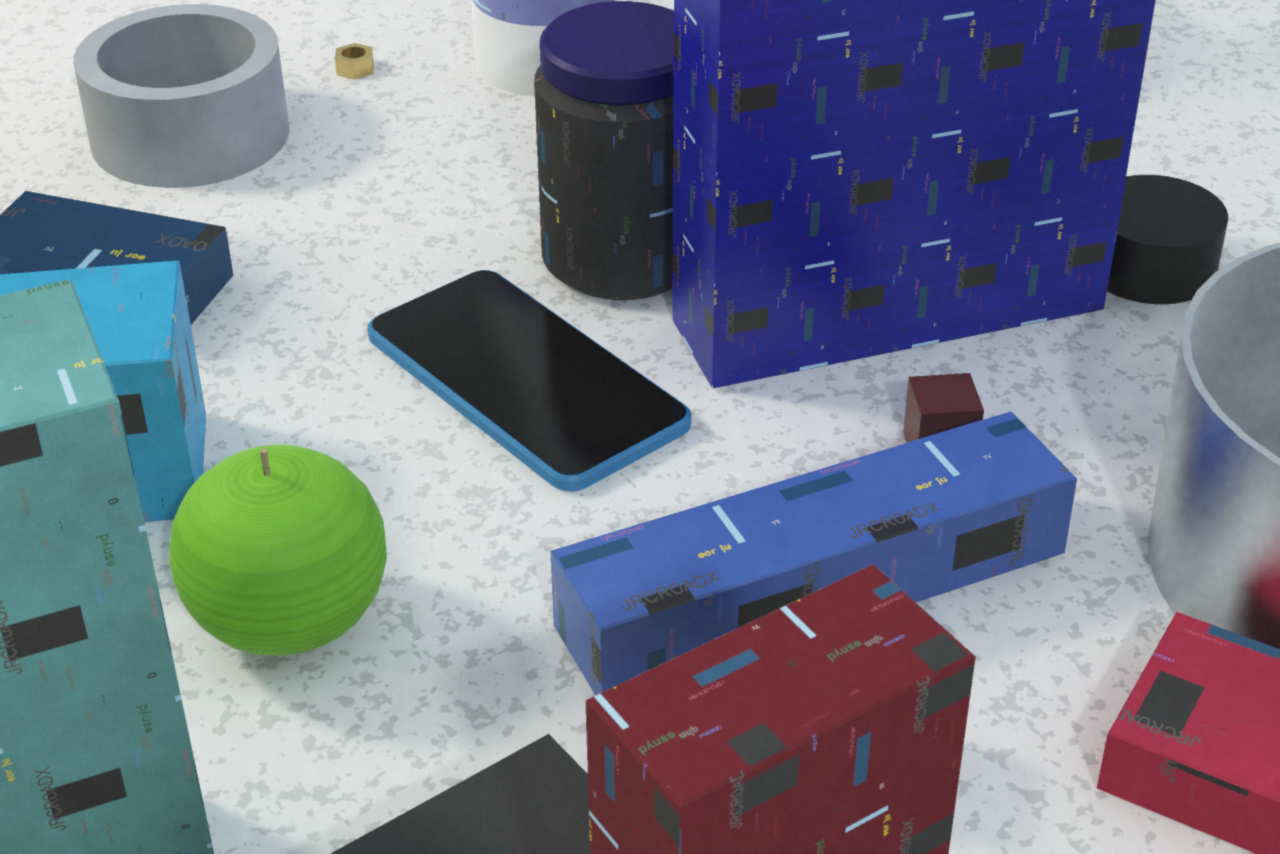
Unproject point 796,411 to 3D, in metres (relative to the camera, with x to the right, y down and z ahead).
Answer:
(0.064, -0.006, 0.828)

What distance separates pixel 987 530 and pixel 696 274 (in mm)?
174

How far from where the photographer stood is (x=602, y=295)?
0.884 metres

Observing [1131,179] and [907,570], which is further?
[1131,179]

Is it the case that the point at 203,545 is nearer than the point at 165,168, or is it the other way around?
the point at 203,545

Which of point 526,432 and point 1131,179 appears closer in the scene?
point 526,432

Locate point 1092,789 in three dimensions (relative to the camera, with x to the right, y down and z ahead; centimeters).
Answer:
(15.0, 12.0, 66.8)

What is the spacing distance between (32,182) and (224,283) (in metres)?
0.141

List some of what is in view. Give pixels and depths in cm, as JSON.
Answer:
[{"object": "jar", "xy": [607, 148], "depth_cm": 83.7}]

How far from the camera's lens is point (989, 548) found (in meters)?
0.737

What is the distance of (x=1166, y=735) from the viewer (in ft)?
2.130

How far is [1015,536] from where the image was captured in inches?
29.12

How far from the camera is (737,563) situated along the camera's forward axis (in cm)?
69.9

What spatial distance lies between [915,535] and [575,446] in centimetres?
15.2

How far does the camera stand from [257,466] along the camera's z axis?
2.273 feet

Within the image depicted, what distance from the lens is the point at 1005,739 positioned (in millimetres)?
685

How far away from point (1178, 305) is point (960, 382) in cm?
14.7

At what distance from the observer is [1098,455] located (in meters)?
0.805
